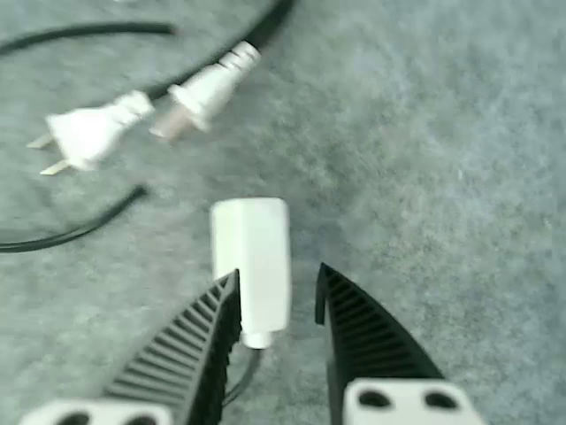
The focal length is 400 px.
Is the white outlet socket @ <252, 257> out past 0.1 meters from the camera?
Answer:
Yes.
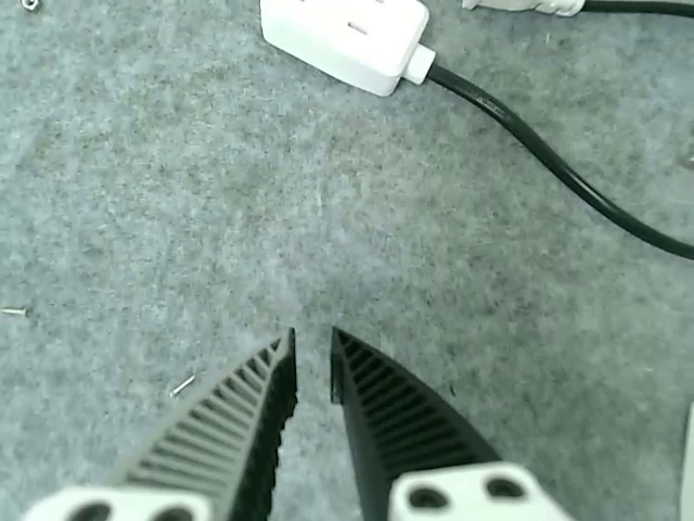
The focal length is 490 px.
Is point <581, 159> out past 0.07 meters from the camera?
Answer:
Yes.
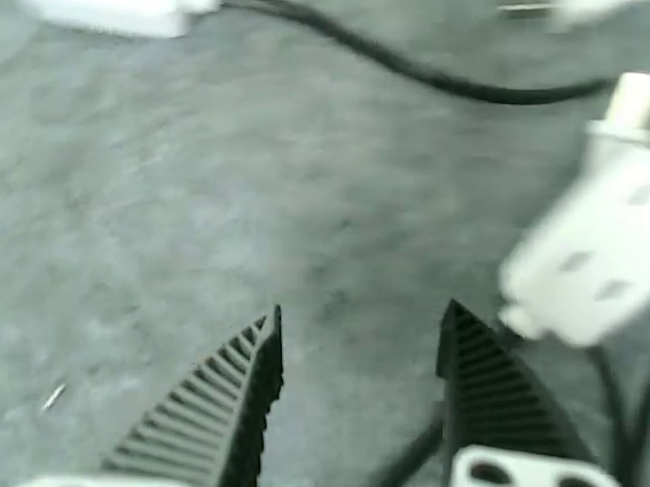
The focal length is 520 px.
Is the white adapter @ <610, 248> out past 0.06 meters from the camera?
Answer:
Yes.
